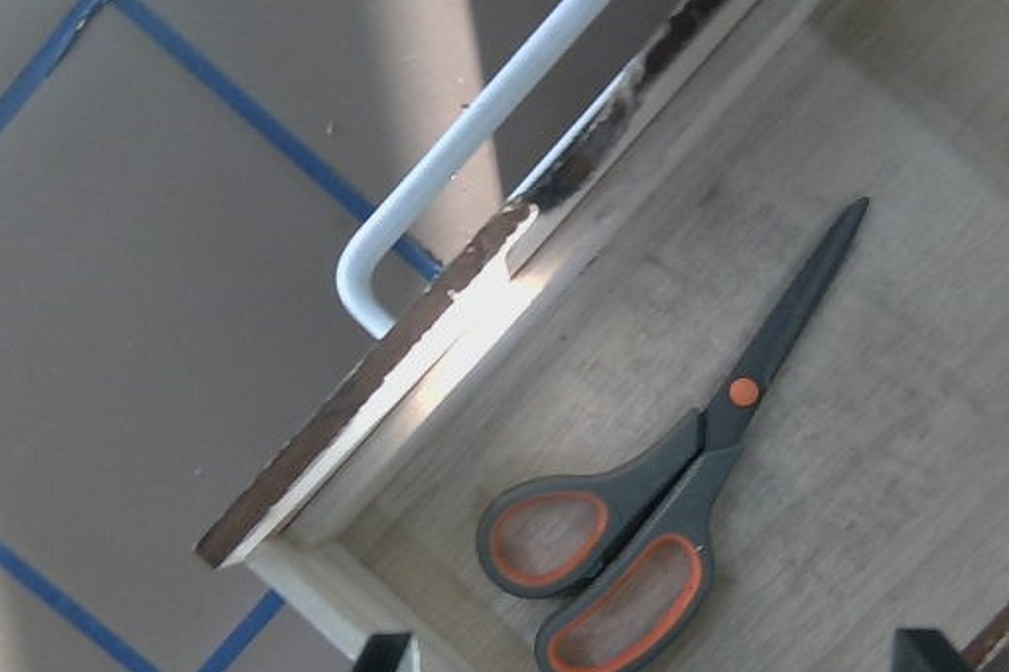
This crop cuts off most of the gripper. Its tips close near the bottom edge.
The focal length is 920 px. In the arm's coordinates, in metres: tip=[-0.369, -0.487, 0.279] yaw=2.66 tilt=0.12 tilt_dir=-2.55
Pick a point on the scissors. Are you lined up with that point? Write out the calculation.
Scissors: at (619, 535)
Spot straight below the gripper: (606, 487)
Gap right in the image ≈ 0.004 m
Gap up in the image ≈ -0.017 m
Image right, in the arm's axes = (cos(yaw), sin(yaw)) = (cos(2.66), sin(2.66)) = (-0.886, 0.463)
Image up, in the arm's axes = (-sin(yaw), cos(yaw)) = (-0.463, -0.886)
Move = gap right × image right + gap up × image up = 0.004 × (-0.886, 0.463) + (-0.017) × (-0.463, -0.886) = (0.004, 0.017) m
Goal = tip + move = (-0.369, -0.487) + (0.004, 0.017) = (-0.365, -0.470) m
Length of the move = √(0.004² + 0.017²) = 0.017 m
Lined up (within 0.02 m)? 0.017 < 0.02, so yes
